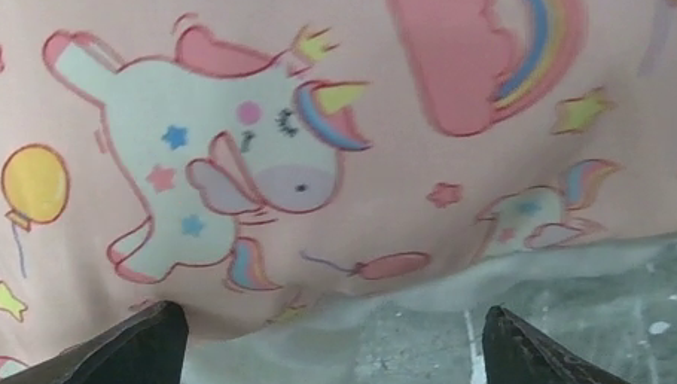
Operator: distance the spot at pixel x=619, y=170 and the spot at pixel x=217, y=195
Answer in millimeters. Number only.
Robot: 80
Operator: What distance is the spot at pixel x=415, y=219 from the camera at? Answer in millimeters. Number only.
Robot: 127
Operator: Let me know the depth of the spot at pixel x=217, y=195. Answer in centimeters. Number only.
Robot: 12.3
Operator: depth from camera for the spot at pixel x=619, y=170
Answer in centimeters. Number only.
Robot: 12.8
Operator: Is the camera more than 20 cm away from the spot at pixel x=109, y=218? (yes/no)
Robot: no
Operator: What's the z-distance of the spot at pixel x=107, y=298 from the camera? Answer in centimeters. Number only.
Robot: 13.3
